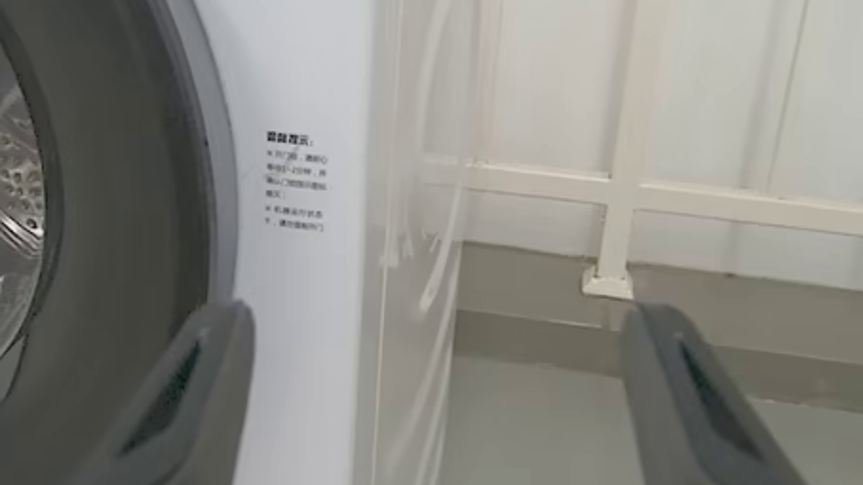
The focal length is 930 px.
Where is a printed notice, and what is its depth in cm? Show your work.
Position in the image: (295, 162)
Edges: (294, 228), (299, 133)
Span in pixels = √((299 - 294)² + (228 - 133)²) = 95 px
Physical span ≈ 4.5 cm
Distance = focal length × physical span / span in pixels = 930 × 4.5 / 95 = 44.1 cm
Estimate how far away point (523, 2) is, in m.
1.367
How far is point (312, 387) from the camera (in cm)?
46.8
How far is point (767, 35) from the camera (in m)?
1.343
